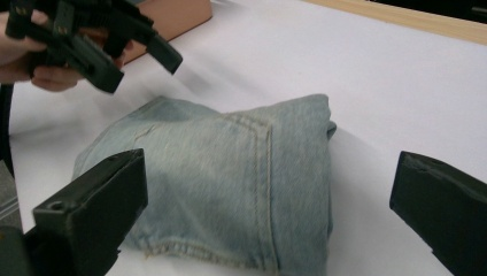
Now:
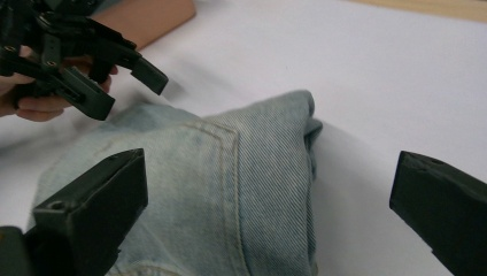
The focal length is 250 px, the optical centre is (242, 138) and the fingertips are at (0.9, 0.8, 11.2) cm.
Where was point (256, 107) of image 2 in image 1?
[285, 105]
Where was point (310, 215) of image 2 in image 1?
[330, 199]
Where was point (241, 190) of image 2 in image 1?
[273, 174]
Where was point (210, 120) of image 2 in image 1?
[245, 114]
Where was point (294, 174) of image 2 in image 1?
[320, 163]
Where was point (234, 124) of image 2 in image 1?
[267, 119]
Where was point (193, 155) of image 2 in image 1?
[230, 143]
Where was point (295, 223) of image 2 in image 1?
[319, 204]
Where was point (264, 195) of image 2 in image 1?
[293, 180]
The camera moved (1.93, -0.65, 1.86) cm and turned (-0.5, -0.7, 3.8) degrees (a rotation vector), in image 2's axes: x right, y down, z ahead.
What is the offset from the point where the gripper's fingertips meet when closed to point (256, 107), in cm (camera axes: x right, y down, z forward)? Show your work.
Match in image 1: (285, 105)
Lens distortion: small
With the camera's turn undone = (285, 105) rotated by (0.5, 0.7, -3.8) degrees = (286, 100)
Shift in x = 286 - 256 = 30 px
Pixels from centre = 286 - 242 = 44 px
Depth = (focal length * move right - pixels from centre * move ahead) / shift = (250 * 1.93 - 44 * 1.86) / 30 = (482.5 - 81.84) / 30 = 400.66 / 30 = 13.4 cm
Right of the camera = (x - centre x) * depth / focal length = (256 - 242) * 13.4 / 250 = 0.8 cm
Down from the camera = (y - centre y) * depth / focal length = (107 - 138) * 13.4 / 250 = -1.7 cm
Offset = (right, down, depth) - fingertips = (0.8, -1.7, 13.4) - (0.9, 0.8, 11.2) = (-0.1, -2.5, 2.2) cm
Between the fingers? no
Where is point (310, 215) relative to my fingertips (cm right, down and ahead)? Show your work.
Match in image 1: (330, 199)
Lens distortion: small
With the camera's turn undone = (330, 199) rotated by (0.5, 0.7, -3.8) degrees = (337, 191)
Shift in x = 337 - 310 = 27 px
Pixels from centre = 337 - 242 = 95 px
Depth = (focal length * move right - pixels from centre * move ahead) / shift = (250 * 1.93 - 95 * 1.86) / 27 = (482.5 - 176.7) / 27 = 305.8 / 27 = 11.3 cm
Right of the camera = (x - centre x) * depth / focal length = (310 - 242) * 11.3 / 250 = 3.1 cm
Down from the camera = (y - centre y) * depth / focal length = (215 - 138) * 11.3 / 250 = 3.5 cm
Offset = (right, down, depth) - fingertips = (3.1, 3.5, 11.3) - (0.9, 0.8, 11.2) = (2.2, 2.7, 0.1) cm
Between the fingers? no
